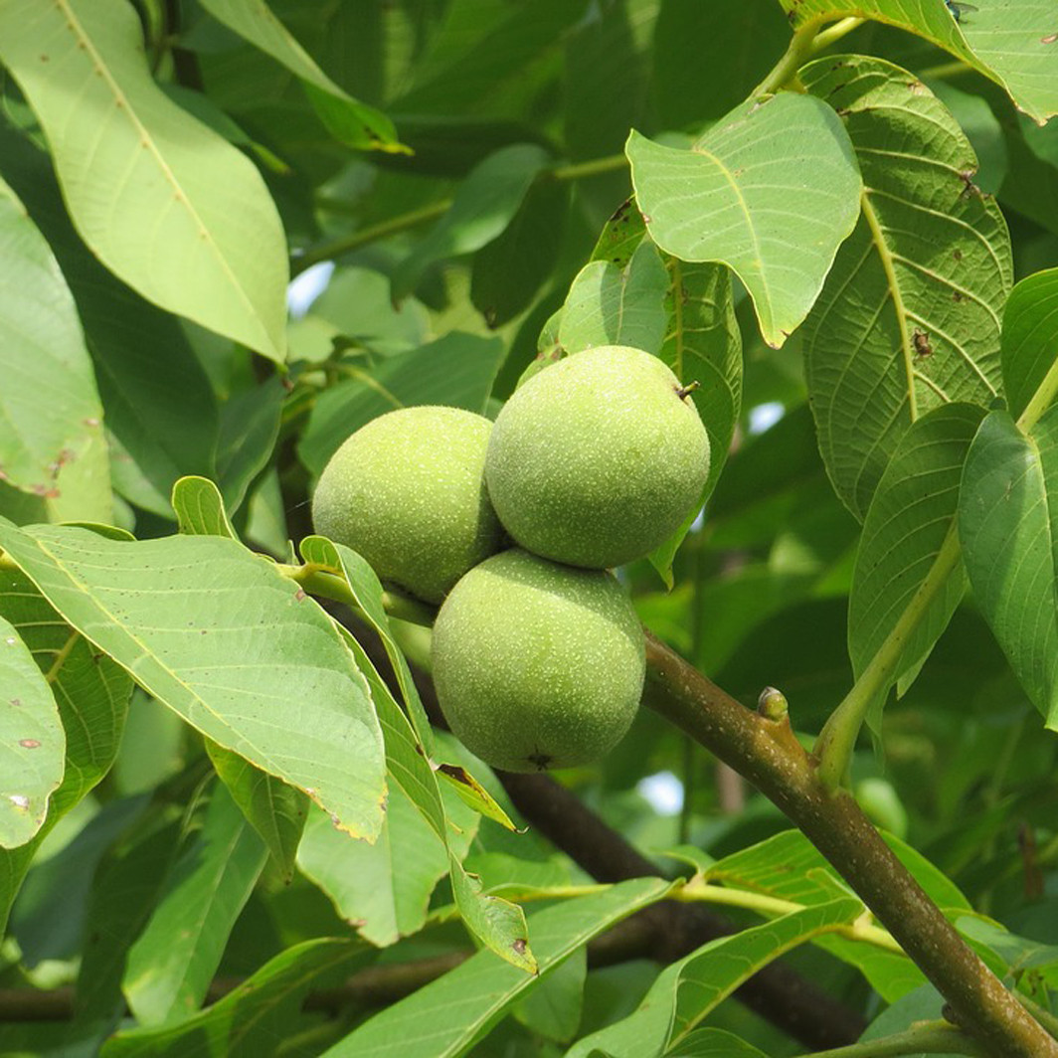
Compare the green twig at pixel (880,670) with the spot at pixel (138,427): which one is closer to the camera?
A. the green twig at pixel (880,670) B. the spot at pixel (138,427)
A
what is distance of the green leaf at pixel (900,278) to the camera
A. 531 mm B. 376 mm
A
Give the depth of the green walnut at pixel (598,457) relative to the camera.
A. 758 mm B. 466 mm C. 2003 mm D. 1232 mm
B
How far from the camera would you say the spot at pixel (838,285) is?
A. 274 mm B. 532 mm C. 1034 mm D. 141 mm
B
What's the z-distance of the spot at pixel (1057,62) from the camera?
A. 500 mm B. 833 mm
A
Give me the depth of the spot at pixel (565,471).
A. 808 mm B. 464 mm
B
